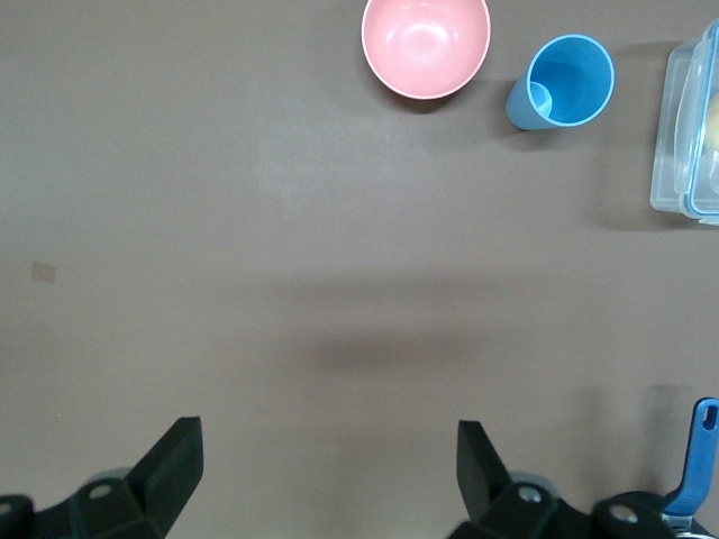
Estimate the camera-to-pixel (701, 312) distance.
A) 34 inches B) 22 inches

B

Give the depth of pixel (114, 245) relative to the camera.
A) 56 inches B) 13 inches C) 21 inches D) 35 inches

C

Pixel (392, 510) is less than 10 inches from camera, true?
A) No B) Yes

A

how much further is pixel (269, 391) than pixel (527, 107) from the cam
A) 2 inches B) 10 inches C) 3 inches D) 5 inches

D

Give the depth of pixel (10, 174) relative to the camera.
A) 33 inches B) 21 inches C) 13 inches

B

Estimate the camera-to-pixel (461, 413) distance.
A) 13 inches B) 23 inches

B

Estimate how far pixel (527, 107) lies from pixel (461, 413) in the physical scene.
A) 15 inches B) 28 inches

A

